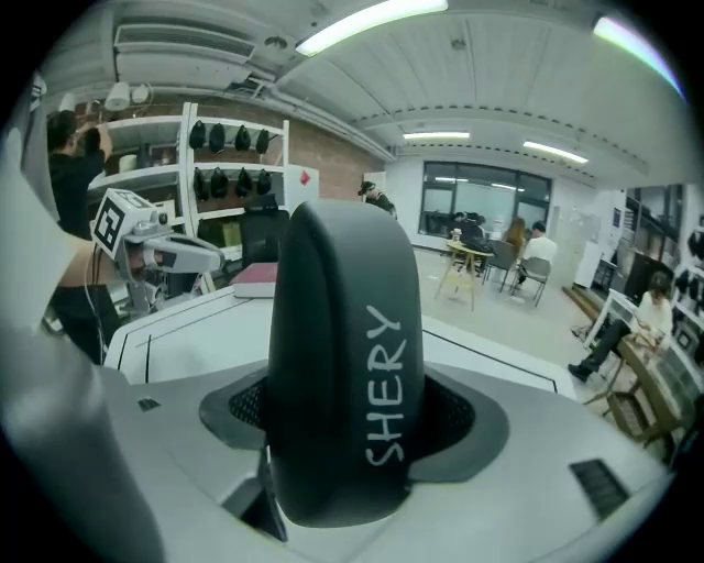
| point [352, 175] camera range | 3.4 m |
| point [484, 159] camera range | 2.9 m |
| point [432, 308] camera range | 1.8 m |
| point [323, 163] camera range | 2.7 m |
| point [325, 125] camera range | 2.3 m |
